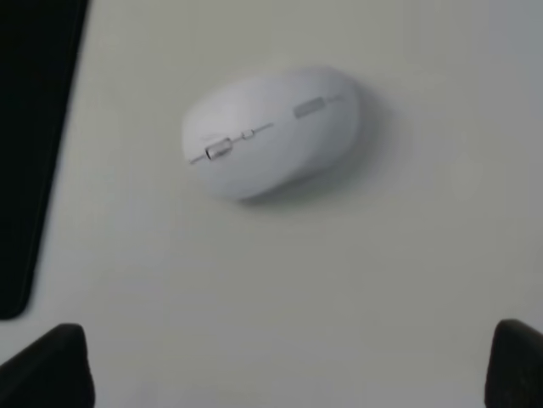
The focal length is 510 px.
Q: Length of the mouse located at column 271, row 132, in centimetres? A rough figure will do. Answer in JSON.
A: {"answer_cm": 10}
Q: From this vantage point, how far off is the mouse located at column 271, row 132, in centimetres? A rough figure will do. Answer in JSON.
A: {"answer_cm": 27}
